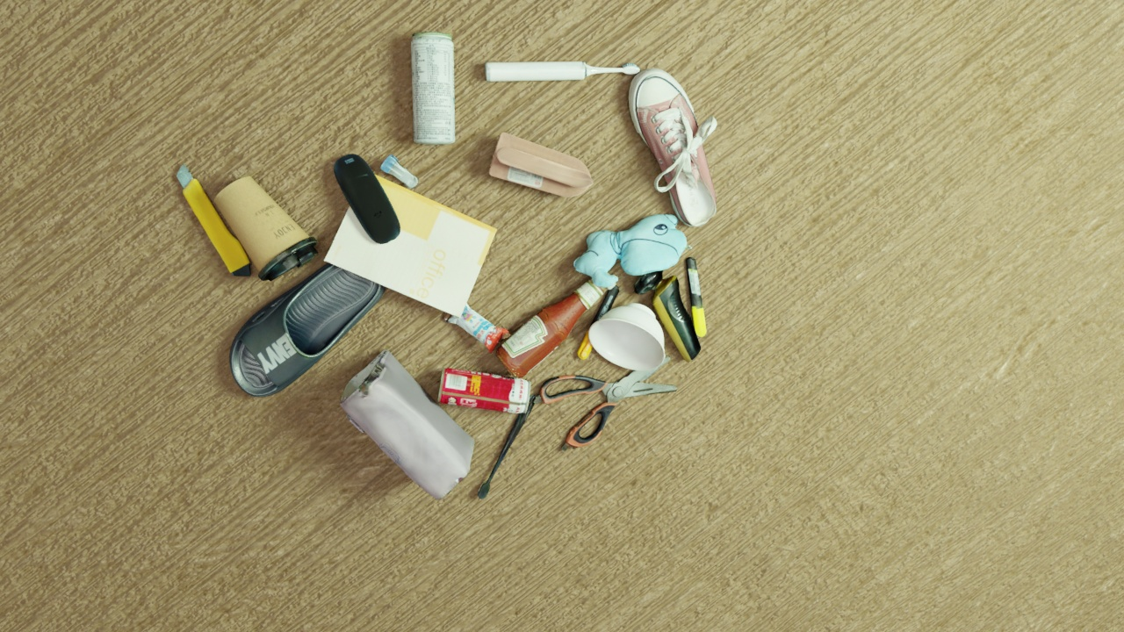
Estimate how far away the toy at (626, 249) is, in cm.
117.4
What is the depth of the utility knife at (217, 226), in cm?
113.3
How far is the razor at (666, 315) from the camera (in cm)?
122.1
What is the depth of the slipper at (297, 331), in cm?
114.0
